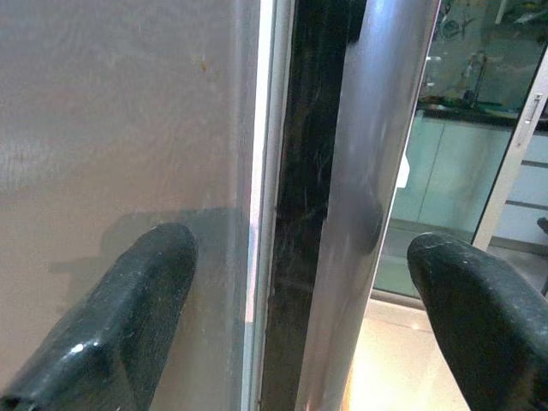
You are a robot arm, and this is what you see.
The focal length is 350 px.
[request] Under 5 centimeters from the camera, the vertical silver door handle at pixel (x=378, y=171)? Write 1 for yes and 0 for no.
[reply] 0
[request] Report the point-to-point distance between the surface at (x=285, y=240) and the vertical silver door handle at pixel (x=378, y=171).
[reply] Approx. 3.3 centimeters
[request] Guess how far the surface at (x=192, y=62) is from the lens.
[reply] Approx. 8.3 centimeters
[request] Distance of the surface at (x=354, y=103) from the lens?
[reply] Approx. 8.7 centimeters
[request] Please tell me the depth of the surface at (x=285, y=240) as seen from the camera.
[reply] Approx. 10.4 centimeters
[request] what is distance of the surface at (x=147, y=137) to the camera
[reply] Approx. 9.3 centimeters
